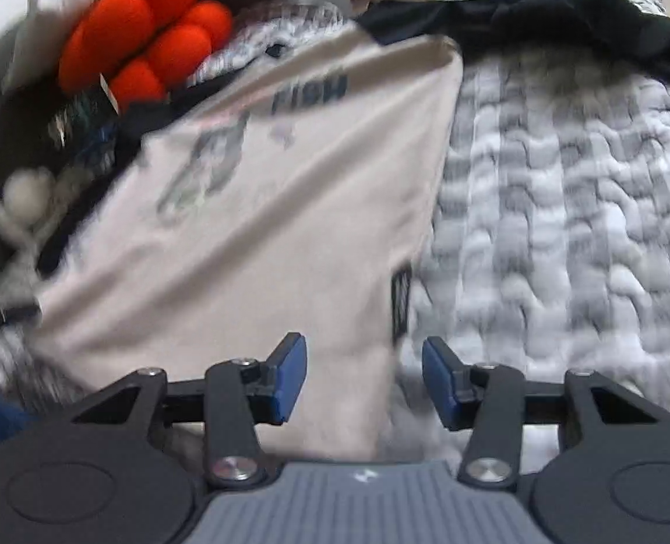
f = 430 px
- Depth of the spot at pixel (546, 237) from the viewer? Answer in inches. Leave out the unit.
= 6.8
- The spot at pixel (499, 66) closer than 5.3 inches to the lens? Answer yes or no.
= no
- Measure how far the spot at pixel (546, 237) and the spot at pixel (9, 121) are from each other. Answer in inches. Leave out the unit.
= 42.0
